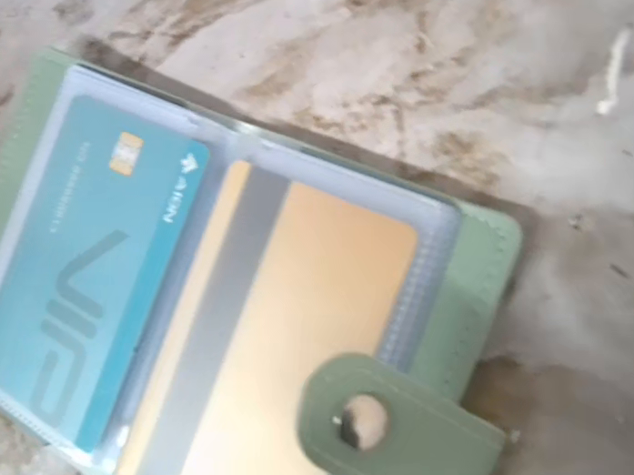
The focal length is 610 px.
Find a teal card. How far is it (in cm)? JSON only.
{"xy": [123, 170], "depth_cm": 17.6}
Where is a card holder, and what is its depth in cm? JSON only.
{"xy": [450, 314], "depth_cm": 13.5}
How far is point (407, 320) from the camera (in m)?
0.14
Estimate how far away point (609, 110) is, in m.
0.13
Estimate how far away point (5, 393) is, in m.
0.18
